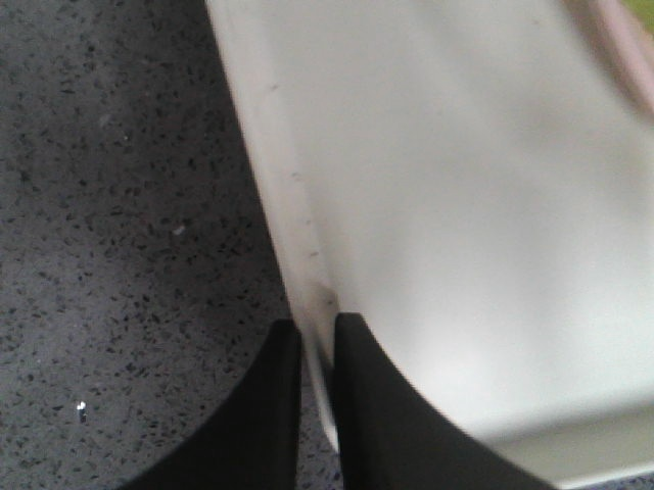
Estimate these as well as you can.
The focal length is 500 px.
- What distance is there between the point at x=88, y=69 and the point at x=295, y=254?
[A] 12.3cm
[B] 7.9cm
- [B]
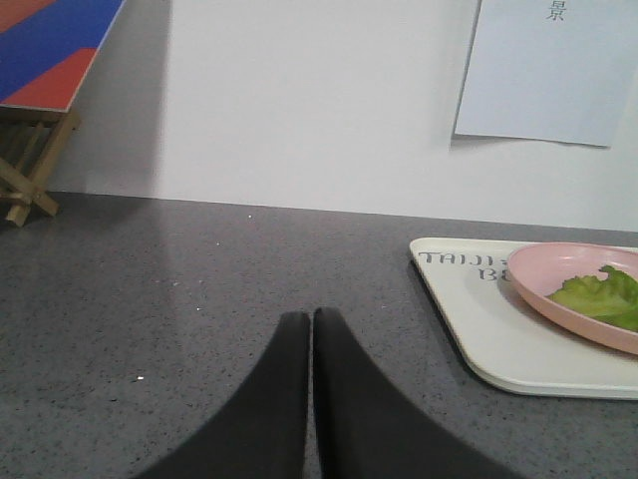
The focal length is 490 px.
- What distance is there between the point at x=603, y=166 and the point at x=547, y=282?
[A] 40.4cm
[B] 28.4cm
- [B]
